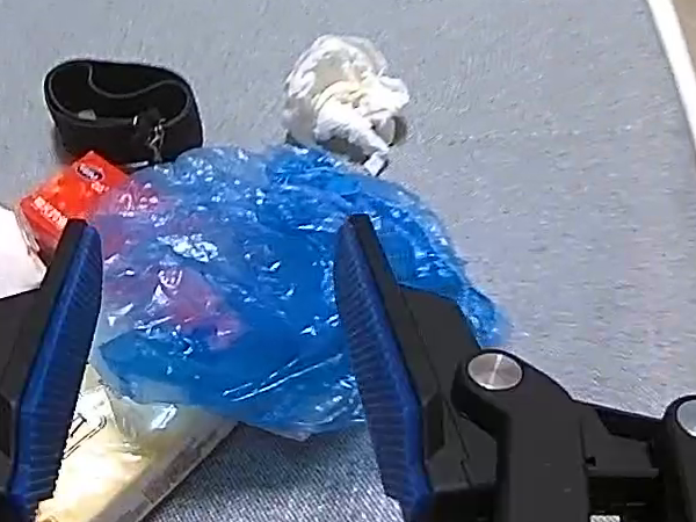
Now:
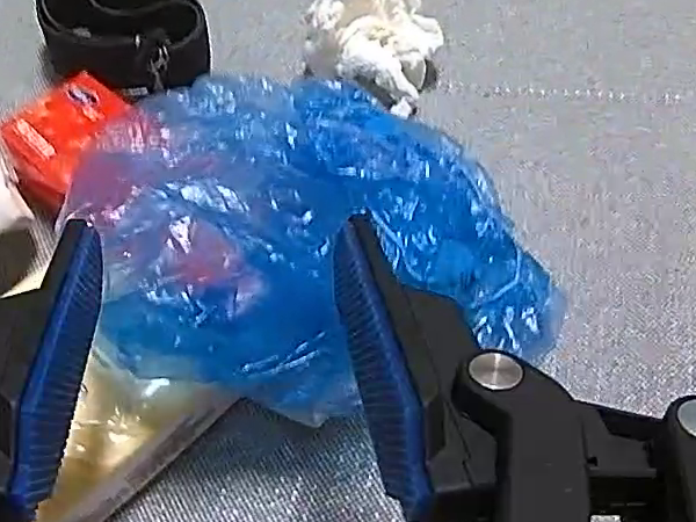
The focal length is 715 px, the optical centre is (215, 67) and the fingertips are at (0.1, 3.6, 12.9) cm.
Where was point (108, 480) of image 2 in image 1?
[126, 495]
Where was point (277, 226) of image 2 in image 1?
[250, 274]
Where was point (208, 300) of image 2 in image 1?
[194, 337]
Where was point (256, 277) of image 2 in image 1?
[233, 317]
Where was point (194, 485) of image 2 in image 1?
[203, 499]
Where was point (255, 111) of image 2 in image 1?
[230, 179]
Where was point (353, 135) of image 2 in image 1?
[312, 196]
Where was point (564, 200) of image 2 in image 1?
[521, 232]
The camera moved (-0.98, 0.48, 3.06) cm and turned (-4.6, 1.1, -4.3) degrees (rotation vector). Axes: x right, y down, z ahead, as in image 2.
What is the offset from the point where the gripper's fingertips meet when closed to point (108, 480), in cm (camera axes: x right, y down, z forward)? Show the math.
Match in image 1: (126, 495)
Lens distortion: too large to triangulate
Depth ≈ 13.0 cm
Right of the camera ≈ -2.2 cm
Down from the camera ≈ 8.6 cm
Offset = (right, down, depth) − fingertips = (-2.2, 8.6, 13.0) − (0.1, 3.6, 12.9) = (-2.3, 5.0, 0.1) cm
Would closing now pinch that exact spot? no
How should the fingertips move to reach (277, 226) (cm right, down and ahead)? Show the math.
Match in image 1: (250, 274)
Lens distortion: small
Without the rotation = (250, 274) rotated by (4.6, -1.1, 4.3) degrees = (223, 214)
Parallax in x = 223 − 277 = -54 px
Pixels from centre = 223 − 215 = 8 px
Depth = (focal length × move right − pixels from centre × move ahead) / parallax = (715 × (-0.98) − 8 × 3.06) / (-54) = (-700.7 − 24.48) / (-54) = -725.18 / (-54) = 13.4 cm
Right of the camera = (x − centre x) × depth / focal length = (277 − 215) × 13.4 / 715 = 1.2 cm
Down from the camera = (y − centre y) × depth / focal length = (226 − 67) × 13.4 / 715 = 3.0 cm
Offset = (right, down, depth) − fingertips = (1.2, 3.0, 13.4) − (0.1, 3.6, 12.9) = (1.1, -0.6, 0.5) cm
Would closing now pinch that exact spot? maybe
